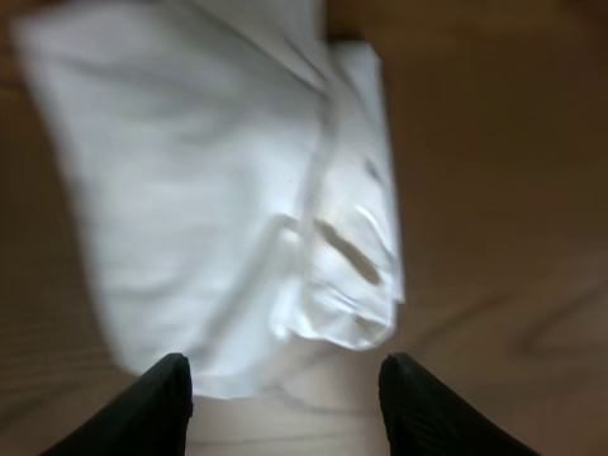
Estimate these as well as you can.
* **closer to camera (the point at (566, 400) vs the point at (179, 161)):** the point at (179, 161)
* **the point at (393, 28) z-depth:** 26.2 cm
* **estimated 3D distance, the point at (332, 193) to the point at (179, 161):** 9.1 cm
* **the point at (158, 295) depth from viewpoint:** 24.5 cm
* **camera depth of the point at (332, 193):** 24.5 cm
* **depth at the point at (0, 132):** 22.8 cm
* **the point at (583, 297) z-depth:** 33.1 cm
